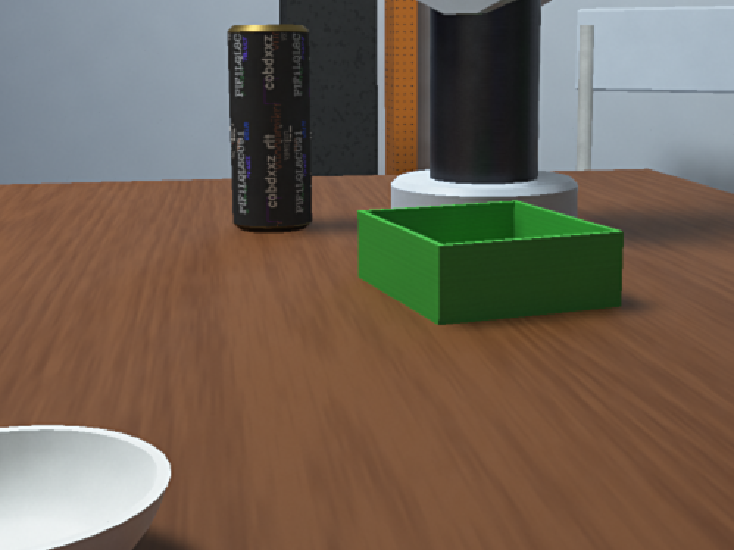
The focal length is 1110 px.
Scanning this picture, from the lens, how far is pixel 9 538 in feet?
0.911

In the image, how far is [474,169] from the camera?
2.266ft

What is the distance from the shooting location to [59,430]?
29.4 centimetres

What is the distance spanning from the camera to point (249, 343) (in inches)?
18.37

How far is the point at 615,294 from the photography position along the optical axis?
0.520 meters

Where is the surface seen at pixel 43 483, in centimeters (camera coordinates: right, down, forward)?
(-8.4, 5.4, 29.1)

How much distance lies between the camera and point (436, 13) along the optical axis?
69.1cm

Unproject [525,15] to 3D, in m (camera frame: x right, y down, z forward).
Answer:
(0.098, -0.159, 0.677)

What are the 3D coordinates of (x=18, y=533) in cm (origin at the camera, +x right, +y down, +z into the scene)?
(-8.7, 6.4, 28.1)

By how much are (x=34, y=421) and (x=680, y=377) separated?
0.760ft

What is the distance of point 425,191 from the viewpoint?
68.3 cm

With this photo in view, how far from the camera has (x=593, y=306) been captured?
1.698ft

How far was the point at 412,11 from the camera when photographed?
2.632 m
